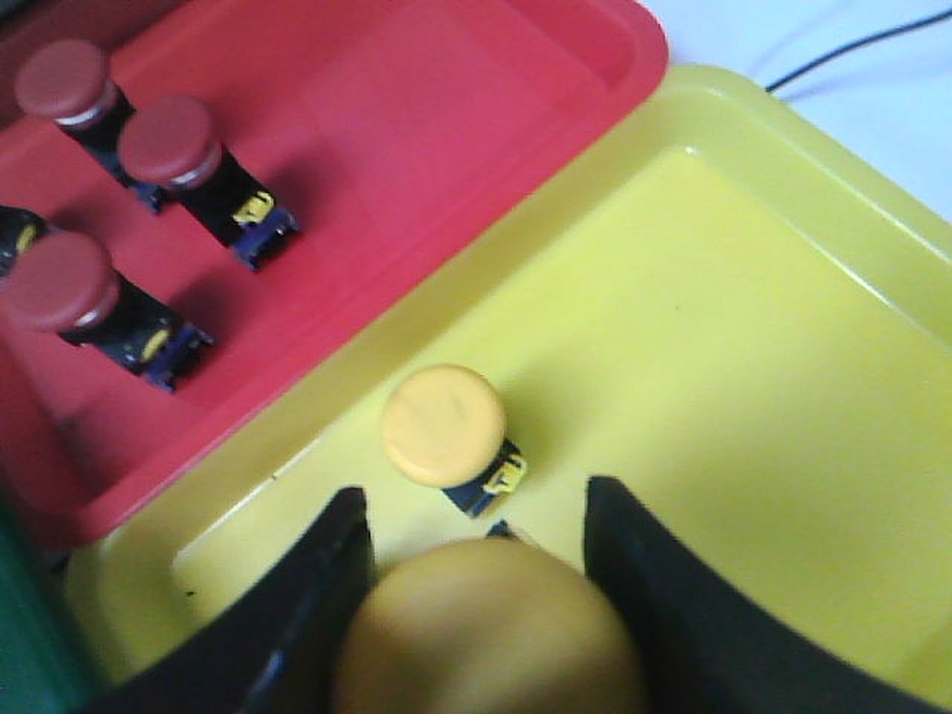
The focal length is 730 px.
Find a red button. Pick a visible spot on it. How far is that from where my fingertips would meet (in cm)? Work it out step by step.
Where the fingertips would meet: pixel (490, 540), depth ≈ 11.7 cm
Red button: pixel (167, 142), depth ≈ 26.9 cm
Ahead = object depth - fingertip depth = 26.9 - 11.7 = 15.2 cm
Right of the fingertips ≈ -11.4 cm
Down from the fingertips ≈ -10.4 cm
Straight-line distance = √(ahead² + right² + down²) = √(15.2² + (-11.4)² + (-10.4)²) = 21.7 cm
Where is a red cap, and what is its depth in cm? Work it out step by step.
Pixel: (61, 281)
Edges: (59, 232), (59, 330)
Size in the image = 330 - 232 = 98 px
True size ≈ 3.6 cm
Depth = focal length × true size / size in the image = 730 × 3.6 / 98 = 26.8 cm
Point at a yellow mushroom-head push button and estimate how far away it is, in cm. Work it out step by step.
Pixel: (444, 415)
Edges: (403, 472), (503, 404)
Size in the image = √((503 - 403)² + (472 - 404)²) = 121 px
True size ≈ 3.6 cm
Depth = focal length × true size / size in the image = 730 × 3.6 / 121 = 21.7 cm
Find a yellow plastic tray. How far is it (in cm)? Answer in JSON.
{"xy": [705, 320], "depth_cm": 29.3}
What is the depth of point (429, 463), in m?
0.214
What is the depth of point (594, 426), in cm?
28.5
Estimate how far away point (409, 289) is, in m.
0.284
